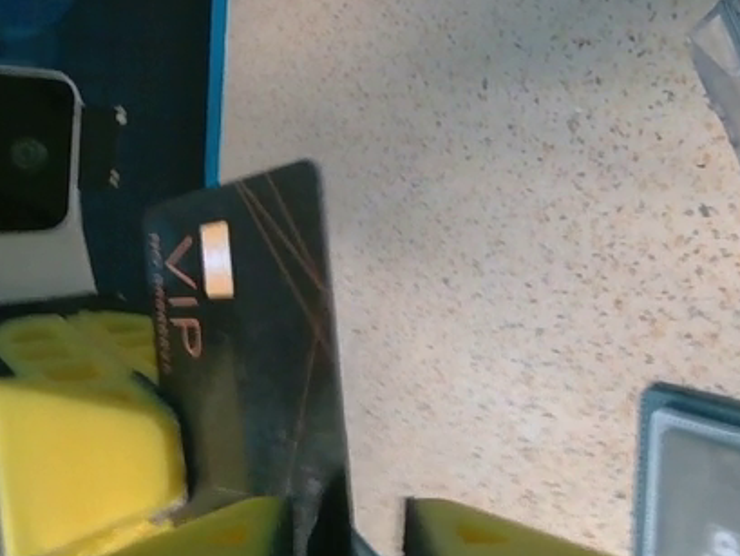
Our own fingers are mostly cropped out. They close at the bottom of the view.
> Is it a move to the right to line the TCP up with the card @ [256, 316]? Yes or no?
no
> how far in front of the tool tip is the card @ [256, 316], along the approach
0.018 meters
